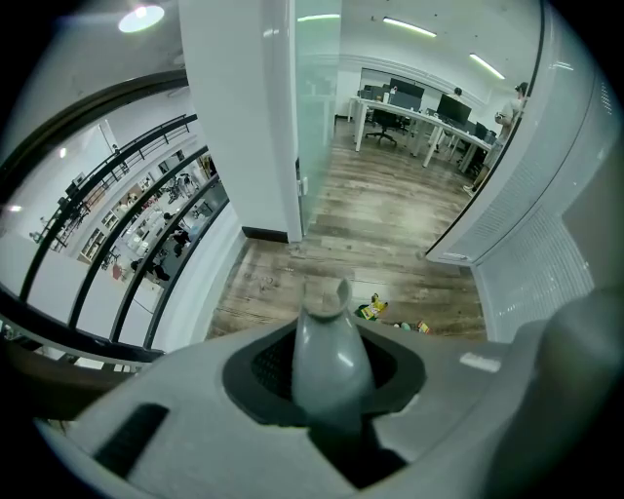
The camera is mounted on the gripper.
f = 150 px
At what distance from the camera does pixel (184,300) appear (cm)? 62.6 centimeters
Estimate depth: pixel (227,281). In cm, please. 81.5 centimeters
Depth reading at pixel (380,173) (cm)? 165.8 centimeters
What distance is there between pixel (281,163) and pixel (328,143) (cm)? 84.6 centimeters
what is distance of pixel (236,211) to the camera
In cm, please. 83.1 centimeters
